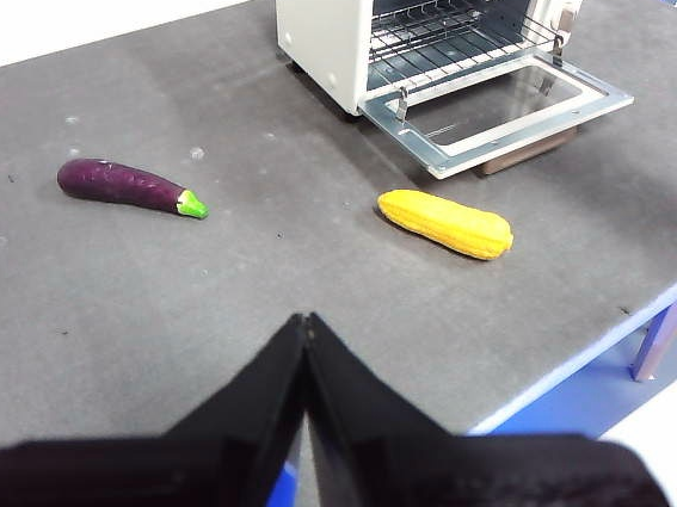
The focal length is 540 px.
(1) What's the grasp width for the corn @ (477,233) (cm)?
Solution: about 4.1 centimeters
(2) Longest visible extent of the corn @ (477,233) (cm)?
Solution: about 13.4 centimeters
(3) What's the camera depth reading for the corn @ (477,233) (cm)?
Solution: about 50.3 centimeters
